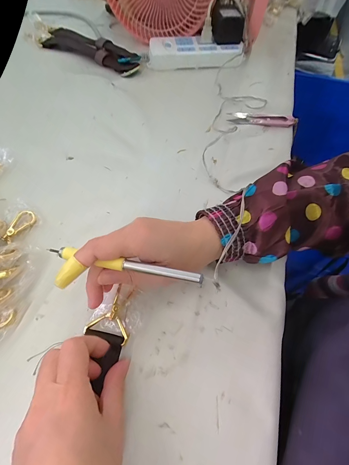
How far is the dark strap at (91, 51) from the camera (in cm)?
51.6
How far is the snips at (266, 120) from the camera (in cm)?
40.7
